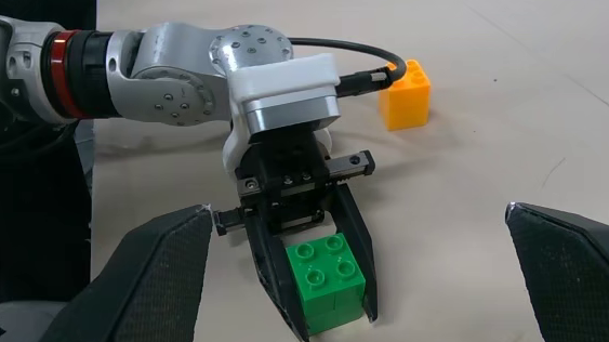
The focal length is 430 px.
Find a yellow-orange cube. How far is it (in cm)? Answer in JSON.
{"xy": [405, 101], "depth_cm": 30.2}
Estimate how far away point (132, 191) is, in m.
0.298
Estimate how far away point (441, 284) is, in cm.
22.6
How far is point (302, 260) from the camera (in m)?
0.196
